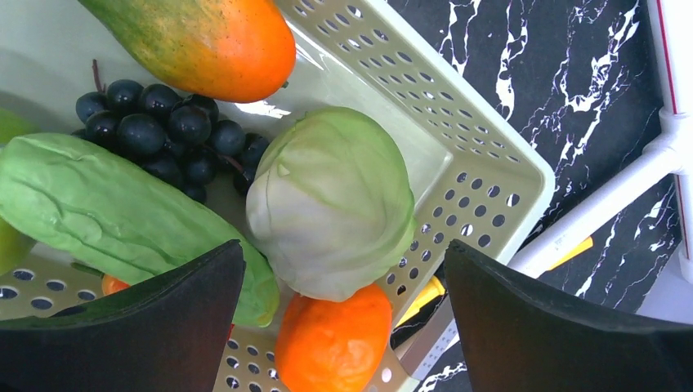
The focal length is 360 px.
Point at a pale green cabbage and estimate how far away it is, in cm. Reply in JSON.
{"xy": [330, 203], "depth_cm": 14.7}
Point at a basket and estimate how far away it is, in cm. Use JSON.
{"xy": [371, 69], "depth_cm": 20.1}
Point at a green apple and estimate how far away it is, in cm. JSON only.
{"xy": [15, 242], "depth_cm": 15.0}
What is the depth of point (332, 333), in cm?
19.5
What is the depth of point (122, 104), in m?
0.161
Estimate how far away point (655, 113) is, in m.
0.322
